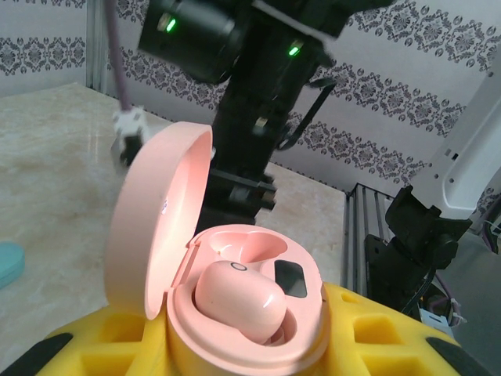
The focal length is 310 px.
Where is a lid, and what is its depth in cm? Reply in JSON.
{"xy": [160, 197], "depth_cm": 6.1}
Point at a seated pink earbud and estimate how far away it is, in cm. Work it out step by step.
Position in the image: (233, 294)
Opposite edges: (200, 277), (282, 320)
Apparent span = √((282 − 200)² + (320 − 277)²) = 93 px
Physical span ≈ 2.1 cm
Distance = focal length × physical span ÷ apparent span = 310 × 2.1 ÷ 93 = 7.0 cm
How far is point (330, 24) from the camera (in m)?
0.197
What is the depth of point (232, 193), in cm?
23.1
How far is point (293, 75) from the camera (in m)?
0.222
